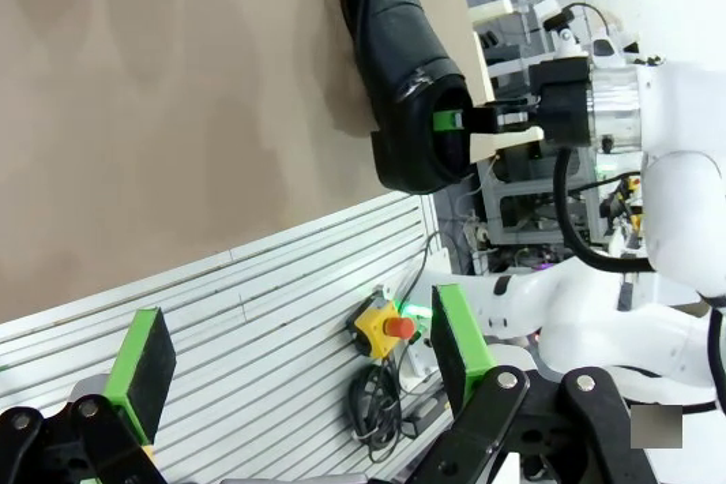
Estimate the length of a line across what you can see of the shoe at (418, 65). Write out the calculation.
Physical size ≈ 9.7 cm
Opposite edges: (362, 78), (450, 59)
Size in the image = √((450 − 362)² + (78 − 59)²) = 90 px
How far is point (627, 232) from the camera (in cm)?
232.3
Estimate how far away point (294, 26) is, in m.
0.621
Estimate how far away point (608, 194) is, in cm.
216.8
